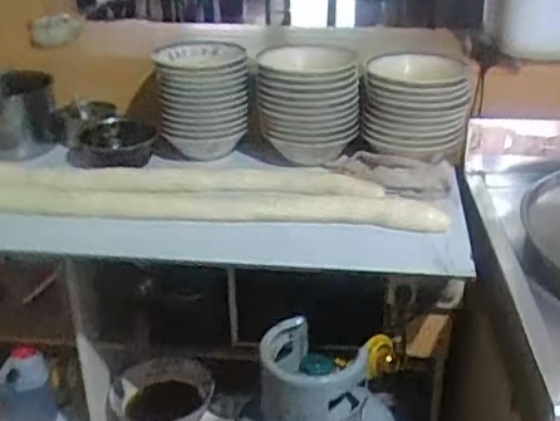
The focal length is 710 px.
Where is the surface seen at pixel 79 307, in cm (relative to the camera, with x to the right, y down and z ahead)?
(-41.5, 20.0, 147.7)

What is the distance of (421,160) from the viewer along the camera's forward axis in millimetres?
1432

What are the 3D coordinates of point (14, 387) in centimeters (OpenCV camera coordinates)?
(-61.9, 41.3, 166.7)

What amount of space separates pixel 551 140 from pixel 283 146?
575 mm

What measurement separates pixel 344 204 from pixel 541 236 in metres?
0.41

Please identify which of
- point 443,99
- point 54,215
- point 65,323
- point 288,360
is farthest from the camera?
point 65,323

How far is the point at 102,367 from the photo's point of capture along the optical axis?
5.375 feet

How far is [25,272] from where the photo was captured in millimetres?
1637

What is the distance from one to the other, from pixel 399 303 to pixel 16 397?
95.1cm

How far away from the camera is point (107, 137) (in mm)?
1542

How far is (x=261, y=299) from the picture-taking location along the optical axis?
1337 millimetres

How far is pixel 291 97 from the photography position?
4.904 ft

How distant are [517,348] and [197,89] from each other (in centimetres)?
93.7

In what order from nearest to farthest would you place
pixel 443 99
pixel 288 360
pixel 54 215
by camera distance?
pixel 288 360
pixel 54 215
pixel 443 99

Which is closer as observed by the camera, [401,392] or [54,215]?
[54,215]

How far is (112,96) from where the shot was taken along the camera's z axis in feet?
5.71

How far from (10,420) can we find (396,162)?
110.3 cm

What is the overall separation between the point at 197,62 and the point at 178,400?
0.83 metres

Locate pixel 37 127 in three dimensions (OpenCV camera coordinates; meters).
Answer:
(-0.528, -0.180, 1.554)

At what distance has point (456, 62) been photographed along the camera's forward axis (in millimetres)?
1587

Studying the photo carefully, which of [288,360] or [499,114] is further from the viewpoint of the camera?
[499,114]

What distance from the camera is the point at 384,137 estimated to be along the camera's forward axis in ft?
4.79
